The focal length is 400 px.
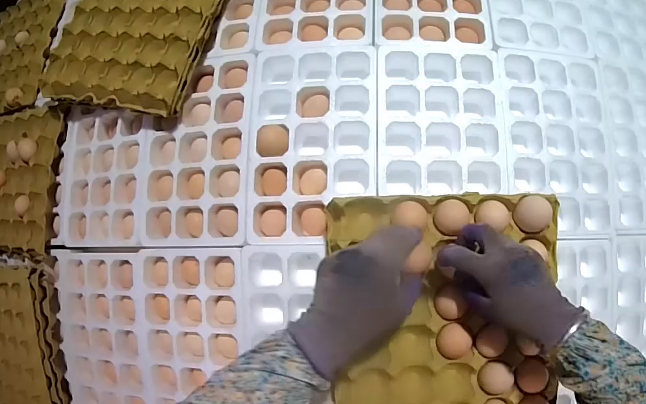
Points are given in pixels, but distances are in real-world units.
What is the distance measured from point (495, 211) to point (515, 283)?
0.119 m

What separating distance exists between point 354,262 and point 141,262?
15.47 inches

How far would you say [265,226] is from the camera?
1.911 ft

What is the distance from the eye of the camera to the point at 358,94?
2.015ft

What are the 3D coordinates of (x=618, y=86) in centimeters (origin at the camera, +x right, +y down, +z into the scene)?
(47.9, -21.4, 51.5)

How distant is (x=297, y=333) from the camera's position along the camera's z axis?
1.102ft

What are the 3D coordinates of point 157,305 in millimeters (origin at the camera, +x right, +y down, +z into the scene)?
(-271, 156, 591)

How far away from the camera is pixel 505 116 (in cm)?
53.2

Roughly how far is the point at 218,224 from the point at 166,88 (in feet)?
0.728

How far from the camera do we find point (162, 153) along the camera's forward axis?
0.618 m

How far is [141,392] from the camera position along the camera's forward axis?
0.563 m

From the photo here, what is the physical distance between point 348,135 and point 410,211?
0.717 ft

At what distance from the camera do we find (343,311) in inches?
13.31

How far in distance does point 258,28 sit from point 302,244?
0.355m

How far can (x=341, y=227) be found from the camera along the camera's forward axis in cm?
47.2

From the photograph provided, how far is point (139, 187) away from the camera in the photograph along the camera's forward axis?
1.975 ft

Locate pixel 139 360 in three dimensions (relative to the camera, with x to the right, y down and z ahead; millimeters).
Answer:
(-312, 245, 571)
